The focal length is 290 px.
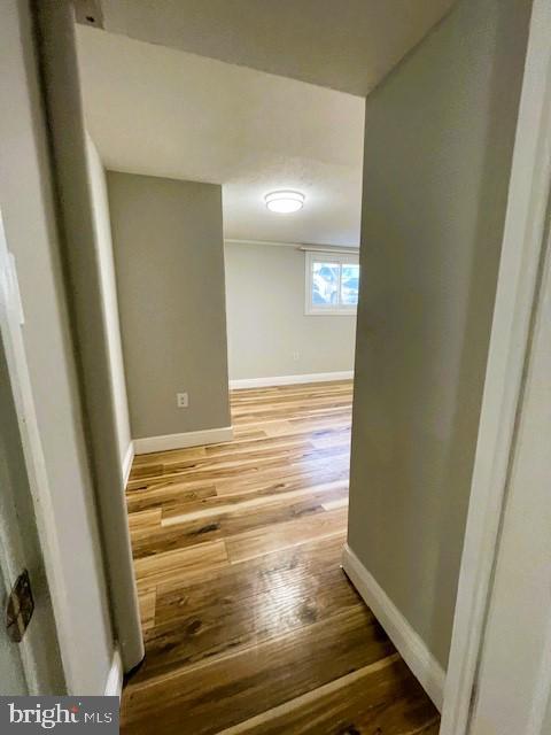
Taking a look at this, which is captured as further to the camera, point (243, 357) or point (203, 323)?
point (243, 357)

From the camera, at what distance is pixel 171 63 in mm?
1152

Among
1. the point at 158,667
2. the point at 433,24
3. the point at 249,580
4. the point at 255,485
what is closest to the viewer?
the point at 433,24

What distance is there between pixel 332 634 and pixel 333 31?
2.01 m

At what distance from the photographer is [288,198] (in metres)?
2.55

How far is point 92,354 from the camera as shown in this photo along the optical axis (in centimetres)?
81

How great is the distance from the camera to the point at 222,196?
2490 mm

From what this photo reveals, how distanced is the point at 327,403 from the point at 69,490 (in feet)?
11.3

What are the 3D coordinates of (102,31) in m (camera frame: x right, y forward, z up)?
(-0.59, 1.00, 1.15)

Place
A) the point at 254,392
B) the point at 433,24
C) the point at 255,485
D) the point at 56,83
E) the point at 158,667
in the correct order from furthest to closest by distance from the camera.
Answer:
the point at 254,392, the point at 255,485, the point at 158,667, the point at 433,24, the point at 56,83

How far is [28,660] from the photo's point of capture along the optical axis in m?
0.39

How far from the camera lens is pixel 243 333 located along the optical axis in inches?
178

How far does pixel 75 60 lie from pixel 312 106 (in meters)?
1.14

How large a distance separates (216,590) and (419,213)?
1676 millimetres

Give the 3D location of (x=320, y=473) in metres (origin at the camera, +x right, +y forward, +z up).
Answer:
(0.35, 2.25, -0.81)

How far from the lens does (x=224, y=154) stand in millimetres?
1875

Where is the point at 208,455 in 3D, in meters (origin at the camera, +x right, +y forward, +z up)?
(-0.58, 2.54, -0.76)

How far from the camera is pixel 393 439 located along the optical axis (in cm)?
106

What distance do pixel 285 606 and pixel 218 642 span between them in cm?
29

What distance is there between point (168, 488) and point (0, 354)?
1986 millimetres

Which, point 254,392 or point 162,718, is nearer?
point 162,718

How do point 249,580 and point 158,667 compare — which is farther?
point 249,580

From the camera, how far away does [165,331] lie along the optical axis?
7.98 ft
